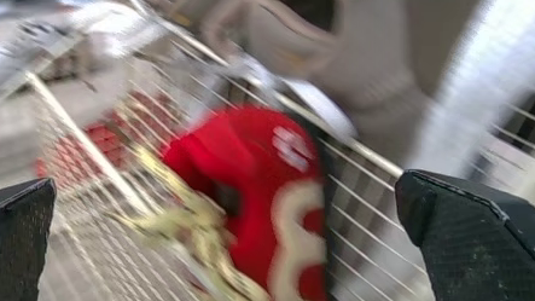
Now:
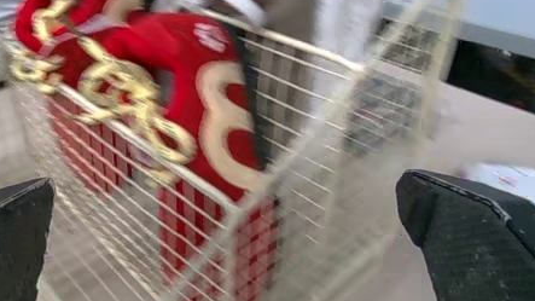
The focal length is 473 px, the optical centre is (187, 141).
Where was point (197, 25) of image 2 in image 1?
[277, 133]
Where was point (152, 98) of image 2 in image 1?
[217, 226]
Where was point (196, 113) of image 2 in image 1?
[264, 249]
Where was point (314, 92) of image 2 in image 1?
hidden
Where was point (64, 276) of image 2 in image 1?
out of view
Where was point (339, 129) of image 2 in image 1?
hidden
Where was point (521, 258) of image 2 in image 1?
on the gripper
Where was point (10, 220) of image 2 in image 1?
on the gripper
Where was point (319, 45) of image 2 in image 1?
hidden
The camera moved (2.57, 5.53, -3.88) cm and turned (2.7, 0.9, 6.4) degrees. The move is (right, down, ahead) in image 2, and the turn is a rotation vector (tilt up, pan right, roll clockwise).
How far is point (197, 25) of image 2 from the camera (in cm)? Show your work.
In image 1: (277, 133)
Lens distortion: small
Corrected for the turn = (277, 133) rotated by (-2.7, -0.9, -6.4) degrees = (269, 146)
Shift in y = 146 − 25 = 121 px
Pixels from centre = 146 − 141 = 5 px
Depth = (focal length × move down − pixels from centre × move ahead) / shift = (473 × 5.53 − 5 × (-3.88)) / 121 = (2615.69 − (-19.4)) / 121 = 2635.09 / 121 = 21.8 cm
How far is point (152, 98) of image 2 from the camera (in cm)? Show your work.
In image 1: (217, 226)
Lens distortion: small
Corrected for the turn = (217, 226) rotated by (-2.7, -0.9, -6.4) degrees = (220, 246)
Shift in y = 246 − 98 = 148 px
Pixels from centre = 246 − 141 = 105 px
Depth = (focal length × move down − pixels from centre × move ahead) / shift = (473 × 5.53 − 105 × (-3.88)) / 148 = (2615.69 − (-407.4)) / 148 = 3023.09 / 148 = 20.4 cm
